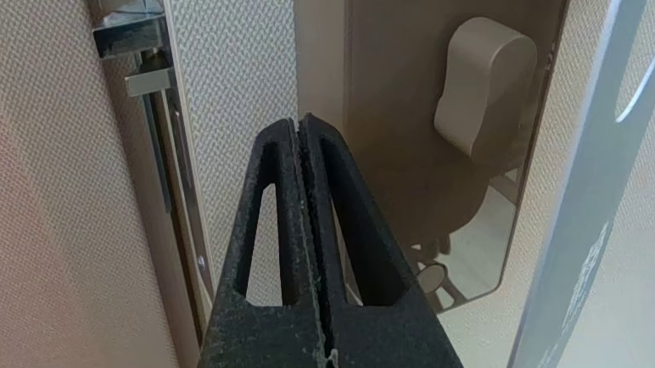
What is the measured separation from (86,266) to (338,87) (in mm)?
126

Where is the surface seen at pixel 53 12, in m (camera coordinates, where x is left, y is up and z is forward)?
(0.077, 0.049, 0.145)

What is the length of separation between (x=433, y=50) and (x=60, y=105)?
111 mm

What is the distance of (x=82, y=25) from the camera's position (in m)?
0.149

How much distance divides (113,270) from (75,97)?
77 millimetres

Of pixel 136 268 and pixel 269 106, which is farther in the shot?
pixel 136 268

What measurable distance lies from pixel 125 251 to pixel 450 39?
138mm

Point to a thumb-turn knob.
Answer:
[480,82]

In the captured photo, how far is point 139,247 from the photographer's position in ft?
0.669

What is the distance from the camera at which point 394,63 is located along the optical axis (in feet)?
0.459

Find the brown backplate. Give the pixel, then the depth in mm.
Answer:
(383, 103), 145 mm

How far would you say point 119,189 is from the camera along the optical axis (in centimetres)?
18.6

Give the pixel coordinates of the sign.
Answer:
[586, 204]

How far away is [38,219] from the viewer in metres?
0.188

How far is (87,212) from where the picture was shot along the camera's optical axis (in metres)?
0.188

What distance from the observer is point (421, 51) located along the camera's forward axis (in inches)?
5.56

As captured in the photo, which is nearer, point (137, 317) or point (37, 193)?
point (37, 193)

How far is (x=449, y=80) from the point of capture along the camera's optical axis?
5.65 inches

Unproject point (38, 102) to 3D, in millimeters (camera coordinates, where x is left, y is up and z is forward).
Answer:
(89, 25, 159)

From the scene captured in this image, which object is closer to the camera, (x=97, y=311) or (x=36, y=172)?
(x=36, y=172)
